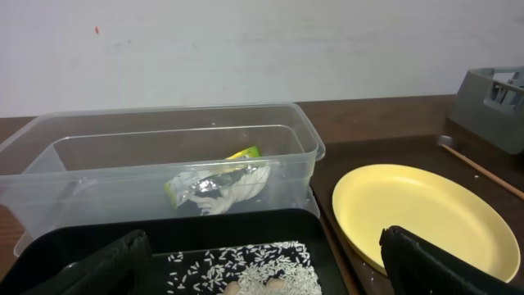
The side offset from the fingertips to the green-and-yellow wrapper located at (x=218, y=184) works out to 1.7 in left.
Distance from the claw tips to the yellow plate located at (x=417, y=214) is estimated at 11.6 in.
In the pointing direction, the distance still to close between the jaws and the green-and-yellow wrapper located at (x=218, y=184) is 5.6 in.
